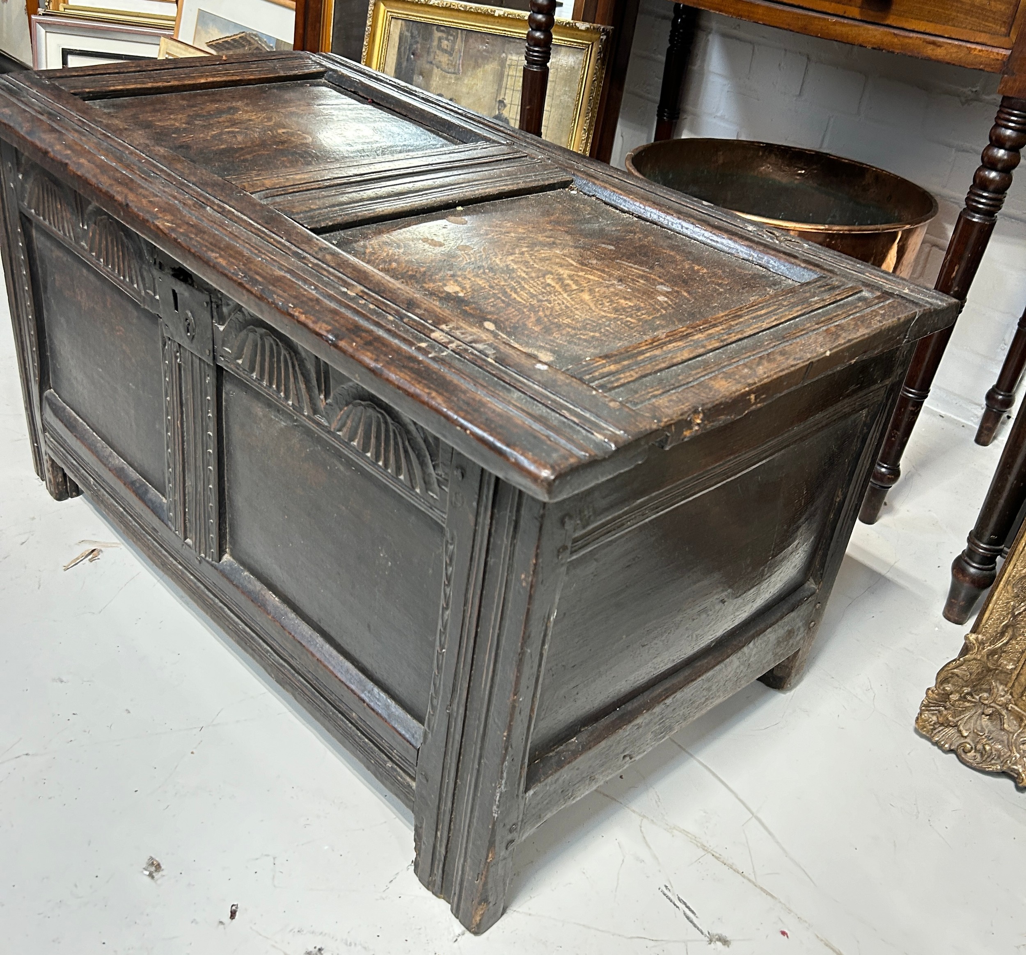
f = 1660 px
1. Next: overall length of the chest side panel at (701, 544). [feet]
about 1.8 ft
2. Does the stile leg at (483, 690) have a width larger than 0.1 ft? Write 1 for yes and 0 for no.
1
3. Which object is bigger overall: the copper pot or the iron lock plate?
the copper pot
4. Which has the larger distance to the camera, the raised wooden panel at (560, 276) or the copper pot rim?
the copper pot rim
